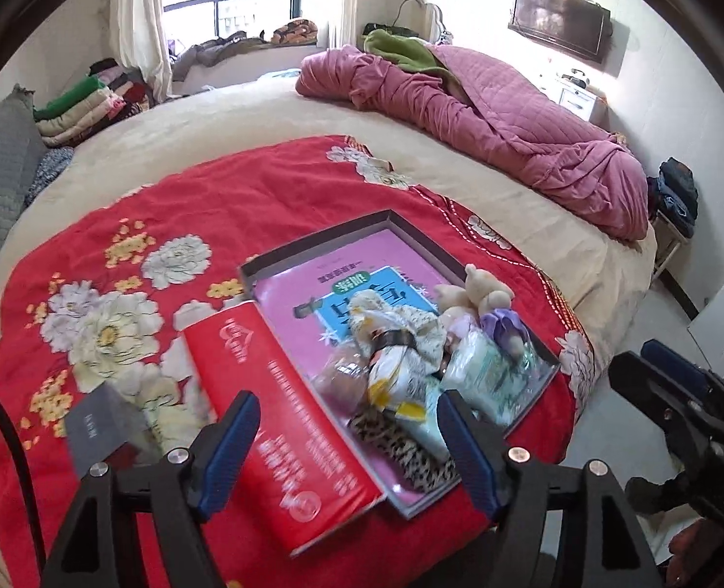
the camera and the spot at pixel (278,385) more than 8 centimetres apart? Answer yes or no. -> yes
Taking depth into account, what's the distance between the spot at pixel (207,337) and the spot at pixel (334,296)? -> 16.6 centimetres
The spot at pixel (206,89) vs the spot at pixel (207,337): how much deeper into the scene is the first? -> 151.8 centimetres
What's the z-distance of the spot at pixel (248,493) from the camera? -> 14.0 centimetres
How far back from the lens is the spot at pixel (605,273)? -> 44.0 centimetres
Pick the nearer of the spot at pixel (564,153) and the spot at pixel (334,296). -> the spot at pixel (334,296)
